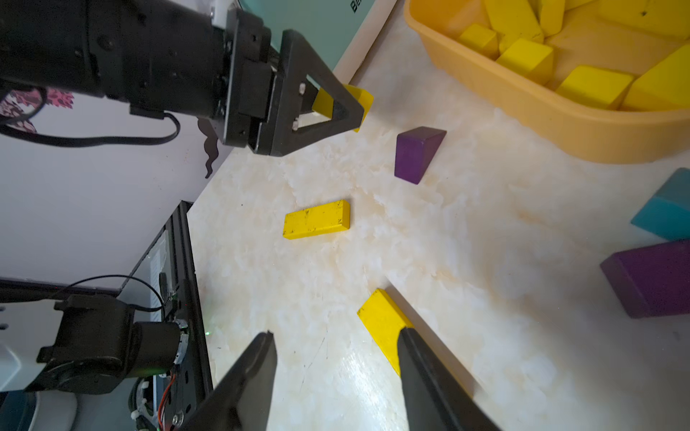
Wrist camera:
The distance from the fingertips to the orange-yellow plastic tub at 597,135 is 17.5 cm.
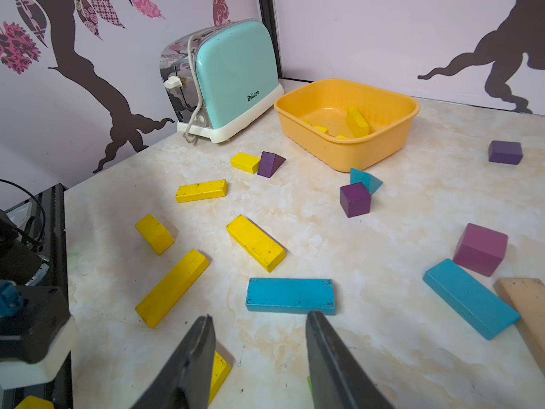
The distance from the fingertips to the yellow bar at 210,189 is 32.3 cm.
